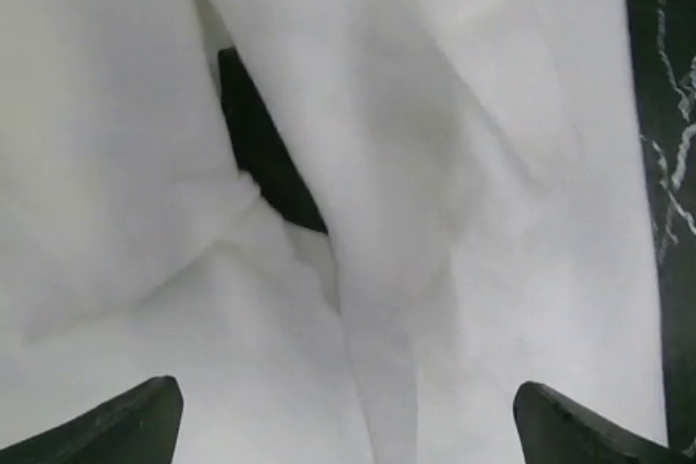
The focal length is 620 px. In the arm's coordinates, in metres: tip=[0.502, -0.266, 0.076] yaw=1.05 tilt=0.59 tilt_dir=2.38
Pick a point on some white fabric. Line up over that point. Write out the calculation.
White fabric: pixel (63, 243)
Spot straight below the gripper: (325, 331)
Error right in the image ≈ -0.074 m
Error up in the image ≈ 0.029 m
Image right, in the arm's axes = (cos(yaw), sin(yaw)) = (cos(1.05), sin(1.05)) = (0.498, 0.867)
Image up, in the arm's axes = (-sin(yaw), cos(yaw)) = (-0.867, 0.498)
Move = error right × image right + error up × image up = -0.074 × (0.498, 0.867) + 0.029 × (-0.867, 0.498) = (-0.062, -0.050) m
Goal = tip + move = (0.502, -0.266) + (-0.062, -0.050) = (0.440, -0.316) m
Length of the move = √((-0.062)² + (-0.050)²) = 0.080 m
Lined up before the move (within 0.02 m)? 0.080 ≥ 0.02, so no
